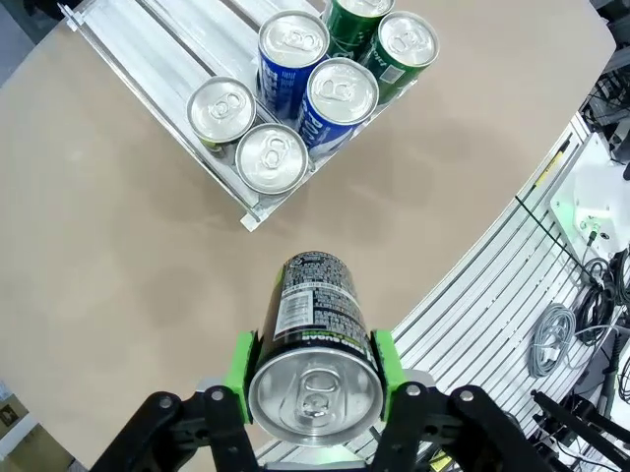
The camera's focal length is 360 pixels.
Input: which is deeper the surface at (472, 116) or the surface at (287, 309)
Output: I think the surface at (472, 116).
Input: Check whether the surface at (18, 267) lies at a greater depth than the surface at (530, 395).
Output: No
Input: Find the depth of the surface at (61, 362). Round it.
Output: Somewhere near 34 cm.
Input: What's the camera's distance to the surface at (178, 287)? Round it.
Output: I'd estimate 36 cm.
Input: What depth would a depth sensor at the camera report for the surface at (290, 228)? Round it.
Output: Its depth is about 38 cm.
